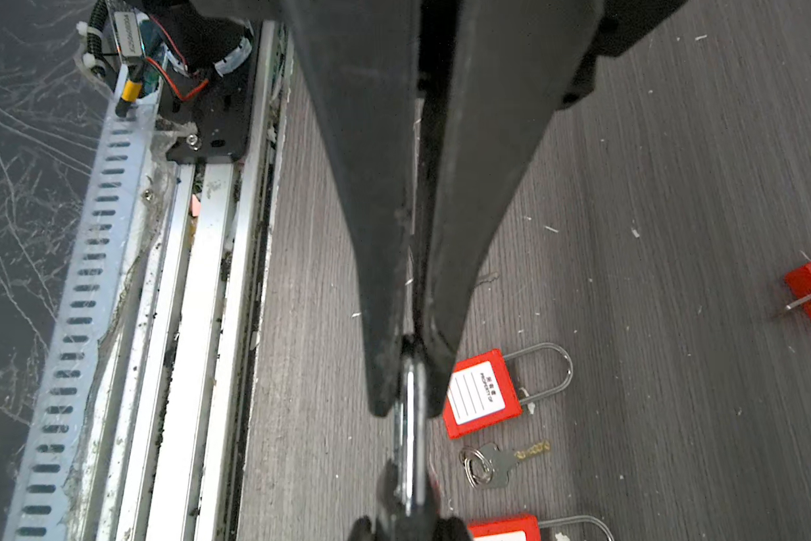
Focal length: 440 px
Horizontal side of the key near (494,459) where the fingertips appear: left
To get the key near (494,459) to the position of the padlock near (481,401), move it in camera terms 0.9 cm to the left, 3.4 cm up and 0.8 cm back.
